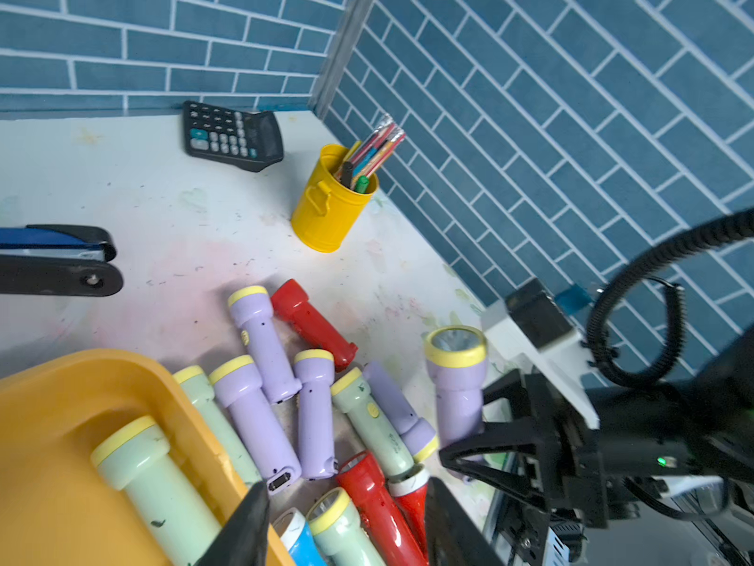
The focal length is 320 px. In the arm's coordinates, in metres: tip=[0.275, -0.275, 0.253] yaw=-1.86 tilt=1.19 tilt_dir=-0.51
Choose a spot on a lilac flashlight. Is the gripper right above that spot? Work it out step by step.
Lilac flashlight: at (454, 387)
Spot straight below the gripper: (208, 538)
Offset right in the picture ~ 0.141 m
Offset up in the picture ~ 0.089 m
Picture right, in the arm's axes = (cos(yaw), sin(yaw)) = (cos(-1.86), sin(-1.86)) = (-0.285, -0.958)
Picture up, in the arm's axes = (-sin(yaw), cos(yaw)) = (0.958, -0.285)
Move = offset right * picture right + offset up * picture up = 0.141 * (-0.285, -0.958) + 0.089 * (0.958, -0.285) = (0.045, -0.160) m
New position = tip + move = (0.275, -0.275) + (0.045, -0.160) = (0.320, -0.435) m
Distance to move = sqrt(0.045**2 + (-0.160)**2) = 0.166 m
Lined up (within 0.02 m)? 0.166 >= 0.02, so no
